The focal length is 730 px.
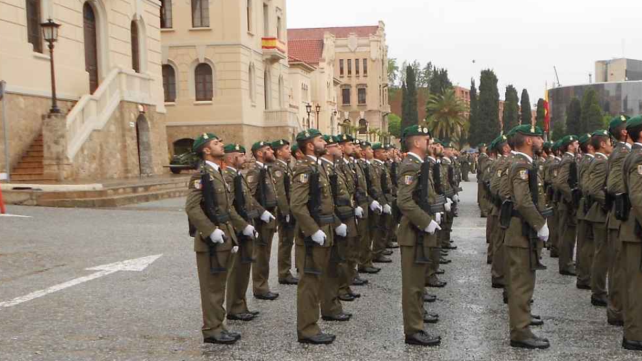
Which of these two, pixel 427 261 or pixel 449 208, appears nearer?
pixel 427 261

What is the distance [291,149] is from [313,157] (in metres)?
2.71

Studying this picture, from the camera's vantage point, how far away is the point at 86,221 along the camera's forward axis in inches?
648

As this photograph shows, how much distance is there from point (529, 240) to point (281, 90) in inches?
1588

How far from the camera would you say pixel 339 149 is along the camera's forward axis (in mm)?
10187

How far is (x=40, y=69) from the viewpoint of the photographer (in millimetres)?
22976

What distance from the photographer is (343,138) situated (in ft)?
38.2

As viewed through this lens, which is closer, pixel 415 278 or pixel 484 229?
pixel 415 278

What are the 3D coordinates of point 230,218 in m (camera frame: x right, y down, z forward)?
(-0.91, 0.40, 7.53)

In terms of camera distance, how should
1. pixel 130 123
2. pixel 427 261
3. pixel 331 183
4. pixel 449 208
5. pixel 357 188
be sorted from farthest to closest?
1. pixel 130 123
2. pixel 449 208
3. pixel 357 188
4. pixel 331 183
5. pixel 427 261

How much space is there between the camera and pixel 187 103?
39341mm

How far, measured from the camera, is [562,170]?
35.3ft

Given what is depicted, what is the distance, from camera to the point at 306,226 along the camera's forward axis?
23.5ft

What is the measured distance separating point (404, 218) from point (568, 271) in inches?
190

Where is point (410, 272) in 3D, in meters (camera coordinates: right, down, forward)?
(0.87, 0.90, 7.00)

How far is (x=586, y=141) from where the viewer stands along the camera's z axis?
11.3m

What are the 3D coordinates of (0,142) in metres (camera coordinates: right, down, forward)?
(-8.89, -1.04, 21.28)

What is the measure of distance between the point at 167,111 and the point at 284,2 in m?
12.7

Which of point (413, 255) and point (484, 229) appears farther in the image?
point (484, 229)

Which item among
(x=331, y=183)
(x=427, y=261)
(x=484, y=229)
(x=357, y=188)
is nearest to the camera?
(x=427, y=261)

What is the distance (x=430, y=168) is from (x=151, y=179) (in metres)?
19.5

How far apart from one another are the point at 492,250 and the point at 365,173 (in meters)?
2.24

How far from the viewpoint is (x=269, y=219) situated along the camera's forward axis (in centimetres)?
901
